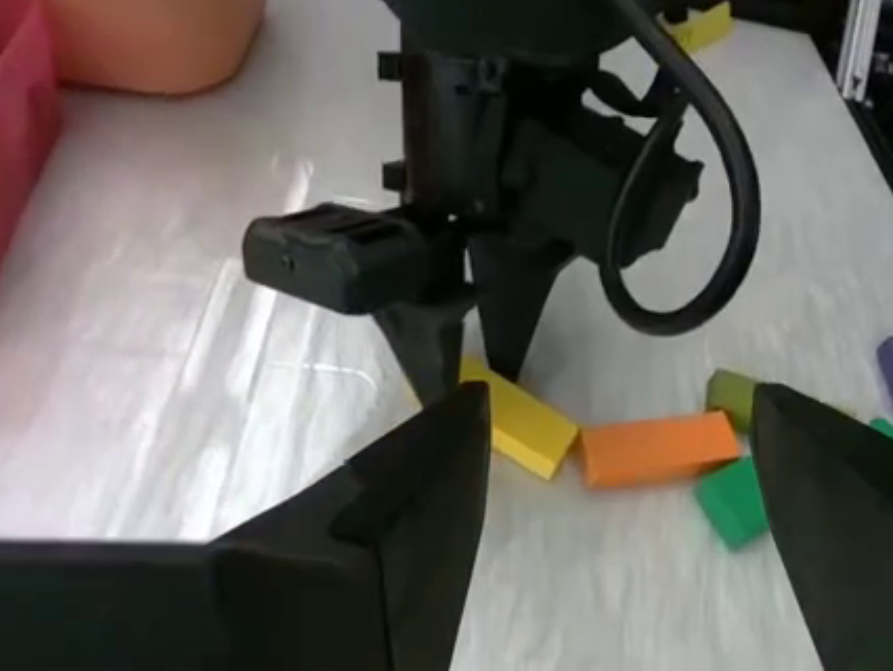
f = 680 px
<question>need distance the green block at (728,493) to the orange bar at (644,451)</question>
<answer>4.0 cm</answer>
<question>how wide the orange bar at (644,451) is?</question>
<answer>2.6 cm</answer>
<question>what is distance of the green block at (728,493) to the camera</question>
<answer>29.5 cm</answer>
